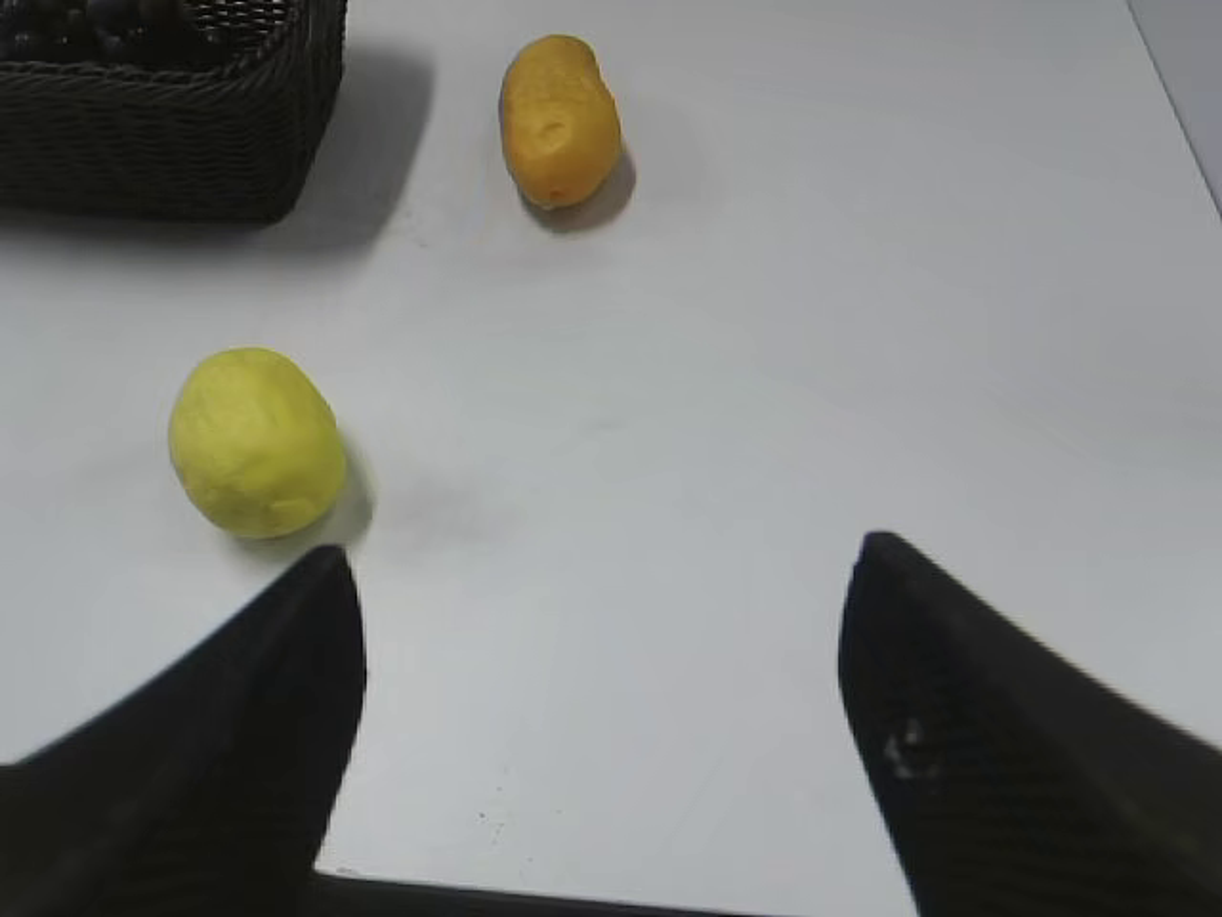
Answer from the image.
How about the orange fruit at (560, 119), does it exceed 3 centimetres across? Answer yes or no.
yes

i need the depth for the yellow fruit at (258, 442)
The camera is separated from the yellow fruit at (258, 442) by 35.6 centimetres.

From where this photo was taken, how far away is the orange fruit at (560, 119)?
The distance between the lens and the orange fruit at (560, 119) is 48.3 centimetres.

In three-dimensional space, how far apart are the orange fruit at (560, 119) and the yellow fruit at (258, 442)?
The yellow fruit at (258, 442) lies at a distance from the orange fruit at (560, 119) of about 23.3 centimetres.

